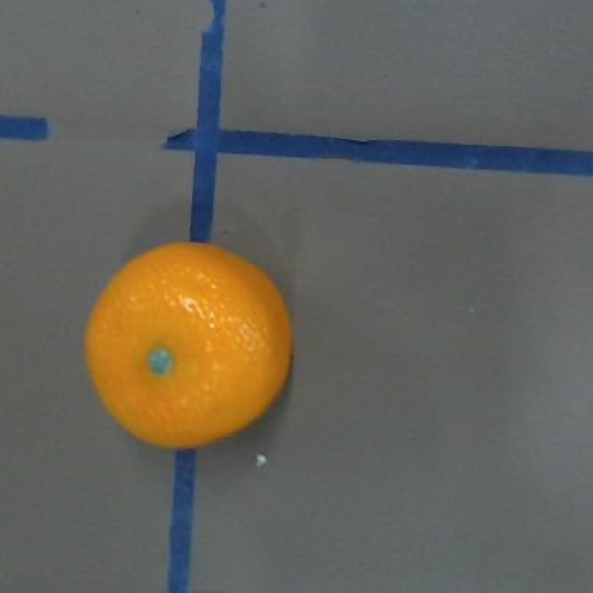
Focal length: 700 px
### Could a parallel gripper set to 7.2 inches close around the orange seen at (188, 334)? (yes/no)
yes

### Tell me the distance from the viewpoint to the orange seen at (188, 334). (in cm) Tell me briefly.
Measured from the camera, the orange seen at (188, 334) is 24.5 centimetres away.

